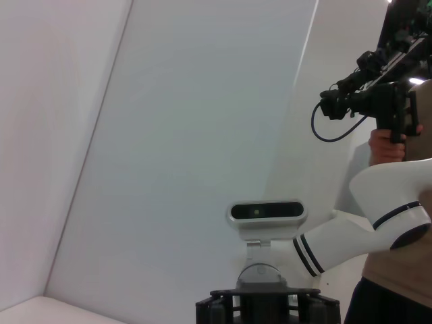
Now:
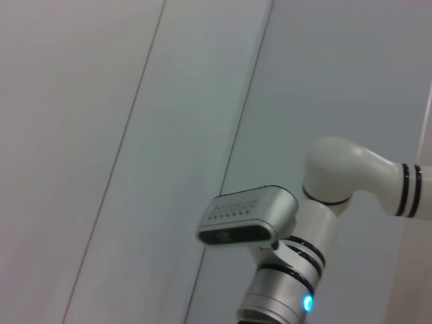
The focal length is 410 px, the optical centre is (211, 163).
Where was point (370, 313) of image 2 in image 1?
[232, 255]
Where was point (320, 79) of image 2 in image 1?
[200, 24]
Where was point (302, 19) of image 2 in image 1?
out of view
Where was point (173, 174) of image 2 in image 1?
[35, 120]
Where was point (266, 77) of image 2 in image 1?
[144, 14]
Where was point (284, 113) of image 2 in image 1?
[162, 56]
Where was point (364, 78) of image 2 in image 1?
[243, 29]
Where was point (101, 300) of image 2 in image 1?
out of view
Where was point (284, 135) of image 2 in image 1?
[161, 81]
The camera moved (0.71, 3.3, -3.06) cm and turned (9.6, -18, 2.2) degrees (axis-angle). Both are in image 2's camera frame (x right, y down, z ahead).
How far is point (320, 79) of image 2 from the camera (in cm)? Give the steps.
Same point in image 1: (200, 24)
Lens distortion: small
With the camera's turn undone = (200, 24) rotated by (-9.6, 18, -2.2) degrees = (326, 92)
Disparity in y = 92 - 79 = 13 px
Pixels from centre = 92 - 163 = -71 px
Depth = (focal length * move down - pixels from centre * move ahead) / disparity = (410 * 3.3 - (-71) * (-3.06)) / 13 = (1353 - 217.26) / 13 = 1135.74 / 13 = 87.4 cm
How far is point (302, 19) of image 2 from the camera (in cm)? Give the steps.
Same point in image 1: out of view, so can't triangulate
Estimated depth ≈ 92.8 cm
